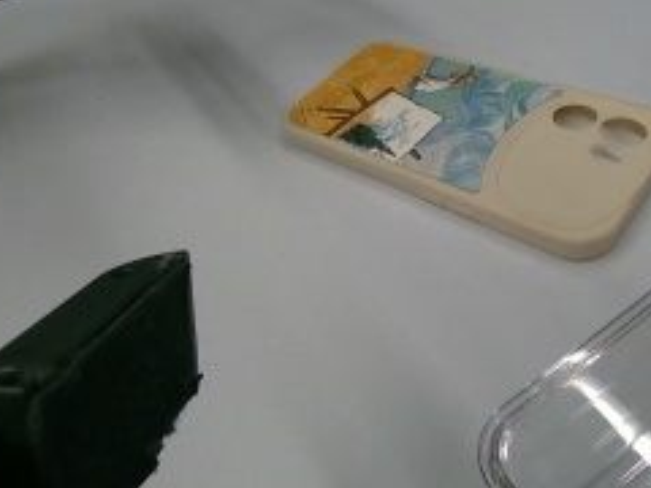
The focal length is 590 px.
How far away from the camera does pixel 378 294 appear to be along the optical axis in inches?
8.49

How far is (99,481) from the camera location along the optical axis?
2.60 inches

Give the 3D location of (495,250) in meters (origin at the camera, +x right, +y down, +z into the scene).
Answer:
(0.063, 0.003, 0.211)

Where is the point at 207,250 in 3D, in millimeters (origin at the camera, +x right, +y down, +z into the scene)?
(-49, 3, 258)

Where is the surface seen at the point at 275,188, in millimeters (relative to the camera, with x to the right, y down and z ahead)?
(-22, -25, 271)

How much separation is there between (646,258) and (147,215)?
214 mm

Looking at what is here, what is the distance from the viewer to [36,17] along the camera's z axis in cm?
47.9

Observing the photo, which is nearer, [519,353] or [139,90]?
[519,353]

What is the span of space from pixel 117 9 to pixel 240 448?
36.7cm

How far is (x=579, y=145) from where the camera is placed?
22.1cm

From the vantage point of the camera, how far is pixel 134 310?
0.236 feet

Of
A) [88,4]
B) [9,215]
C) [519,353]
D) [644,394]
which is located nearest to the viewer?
[644,394]

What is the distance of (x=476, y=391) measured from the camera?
0.593 feet

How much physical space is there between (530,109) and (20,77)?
343 millimetres

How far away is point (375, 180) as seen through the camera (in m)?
0.254

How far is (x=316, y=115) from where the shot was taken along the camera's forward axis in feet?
0.910

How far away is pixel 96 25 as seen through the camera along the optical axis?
439mm

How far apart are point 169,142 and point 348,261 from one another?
13.9cm

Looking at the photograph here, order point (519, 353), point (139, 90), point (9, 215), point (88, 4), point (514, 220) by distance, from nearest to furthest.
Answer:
point (519, 353) < point (514, 220) < point (9, 215) < point (139, 90) < point (88, 4)

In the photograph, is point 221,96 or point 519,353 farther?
point 221,96

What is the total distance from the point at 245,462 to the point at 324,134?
0.142 m

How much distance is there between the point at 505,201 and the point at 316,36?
0.599 ft

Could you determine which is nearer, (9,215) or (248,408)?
(248,408)
